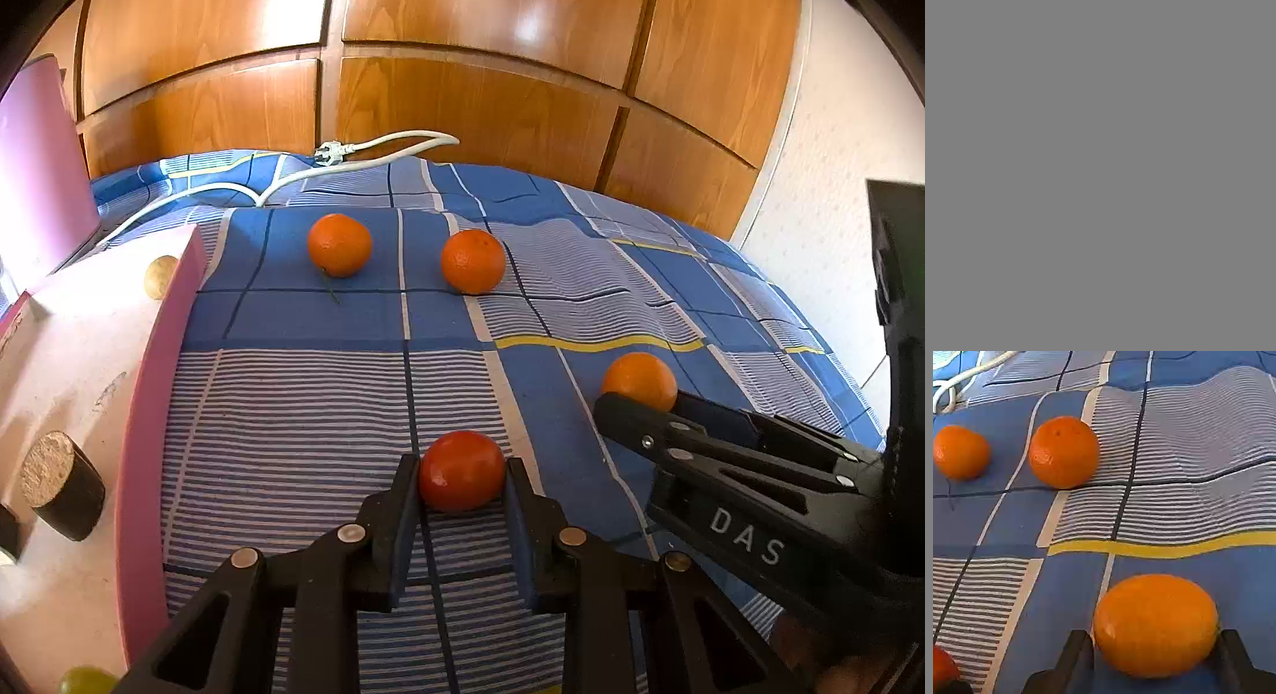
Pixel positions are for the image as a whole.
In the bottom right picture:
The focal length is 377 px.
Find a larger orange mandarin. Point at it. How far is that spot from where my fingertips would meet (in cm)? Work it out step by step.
Where the fingertips would meet: pixel (1154, 643), depth ≈ 12.9 cm
Larger orange mandarin: pixel (1155, 625), depth ≈ 10.5 cm
Forward = object depth − fingertip depth = 10.5 − 12.9 = -2.4 cm
Right of the fingertips ≈ 0.0 cm
Down from the fingertips ≈ -1.2 cm
Straight-line distance = √(forward² + right² + down²) = √((-2.4)² + 0.0² + (-1.2)²) = 2.7 cm
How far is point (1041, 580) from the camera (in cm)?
16.1
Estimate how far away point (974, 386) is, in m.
0.334
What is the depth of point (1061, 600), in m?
0.152
